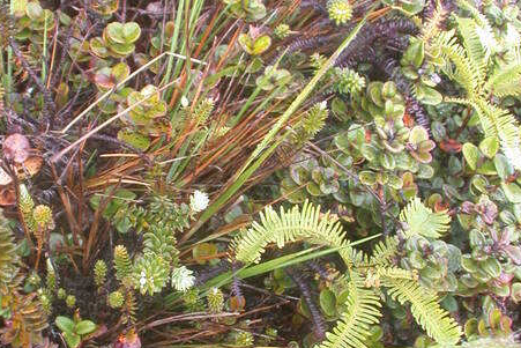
### Give me the range from the camera to the fern frond at [343, 333].
The camera is 416 millimetres from the fern frond at [343, 333].

### Give me the range from the camera to the feathery fern at [356, 280].
The camera is 443 millimetres from the feathery fern at [356, 280].

### Give me the range from the camera to the spot at pixel [391, 1].
The camera is 549 millimetres from the spot at pixel [391, 1].

### Give me the range from the camera to the spot at pixel [27, 312].
The camera is 374 millimetres from the spot at pixel [27, 312].

### Give me the range from the camera to the spot at pixel [499, 56].
The camera is 550 millimetres from the spot at pixel [499, 56].

